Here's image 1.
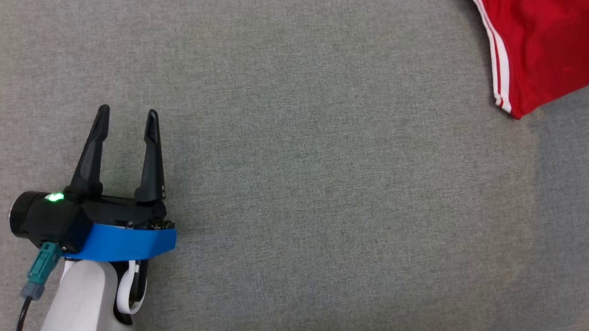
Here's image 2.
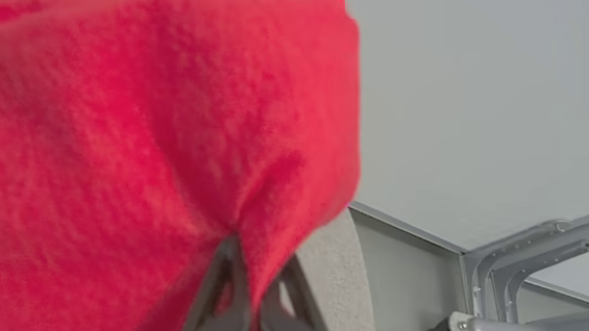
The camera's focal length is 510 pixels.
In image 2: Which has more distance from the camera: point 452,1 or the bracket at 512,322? The bracket at 512,322 sits farther back.
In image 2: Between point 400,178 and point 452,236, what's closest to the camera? Point 400,178 is nearer the lens.
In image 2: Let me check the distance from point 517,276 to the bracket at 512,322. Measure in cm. That's roughly 7.5 cm.
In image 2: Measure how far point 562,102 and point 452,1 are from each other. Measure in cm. They're about 20.2 cm apart.
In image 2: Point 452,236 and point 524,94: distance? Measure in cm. It comes to 32.8 cm.
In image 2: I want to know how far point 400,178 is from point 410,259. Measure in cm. Around 18.7 cm, point to point.
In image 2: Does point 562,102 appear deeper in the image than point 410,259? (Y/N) N
